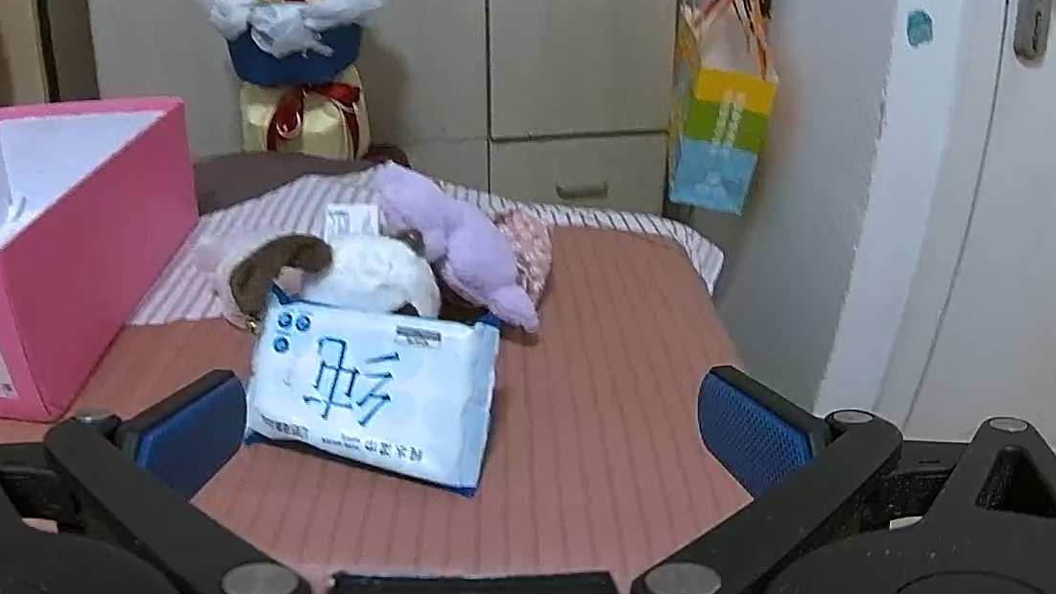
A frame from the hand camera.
Planning a pinch grasp on the white-blue tissue pack: how wide is it?
A. 12.0 cm B. 4.3 cm C. 20.3 cm D. 7.2 cm
D
Which is further into the scene, the purple plush or the pink box?
A. the purple plush B. the pink box
A
what's the real distance the white-blue tissue pack at (372,387) to the purple plush at (472,257)
A. 11.1 cm B. 24.1 cm
A
